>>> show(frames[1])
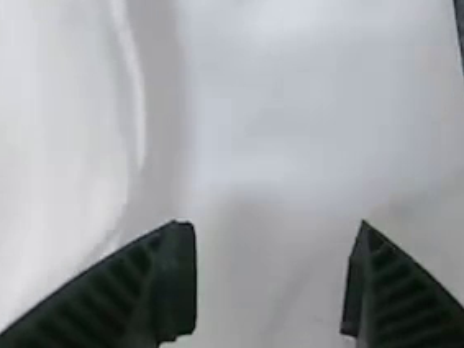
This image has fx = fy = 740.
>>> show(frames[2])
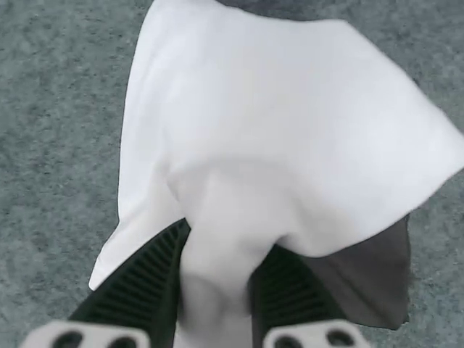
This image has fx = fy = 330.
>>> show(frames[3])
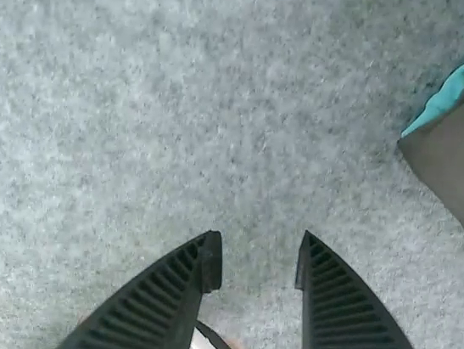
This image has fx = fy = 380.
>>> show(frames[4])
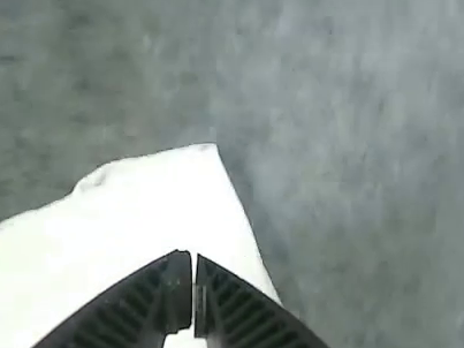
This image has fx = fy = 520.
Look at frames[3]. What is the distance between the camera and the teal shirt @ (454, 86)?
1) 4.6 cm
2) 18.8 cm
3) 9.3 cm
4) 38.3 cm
2
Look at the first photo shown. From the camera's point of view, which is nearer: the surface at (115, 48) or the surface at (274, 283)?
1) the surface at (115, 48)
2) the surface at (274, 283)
1
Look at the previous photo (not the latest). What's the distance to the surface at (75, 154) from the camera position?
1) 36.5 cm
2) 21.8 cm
2
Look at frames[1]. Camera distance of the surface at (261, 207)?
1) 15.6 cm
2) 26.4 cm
1
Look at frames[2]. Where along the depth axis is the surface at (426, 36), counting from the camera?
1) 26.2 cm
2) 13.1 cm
1
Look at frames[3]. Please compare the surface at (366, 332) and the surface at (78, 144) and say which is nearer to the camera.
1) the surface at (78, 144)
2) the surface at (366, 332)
2
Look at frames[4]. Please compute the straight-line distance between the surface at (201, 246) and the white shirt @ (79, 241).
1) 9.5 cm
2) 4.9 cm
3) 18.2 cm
2
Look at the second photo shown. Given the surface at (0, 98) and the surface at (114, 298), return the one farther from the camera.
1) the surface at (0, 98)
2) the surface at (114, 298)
1
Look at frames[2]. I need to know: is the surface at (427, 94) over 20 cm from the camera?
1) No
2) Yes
2
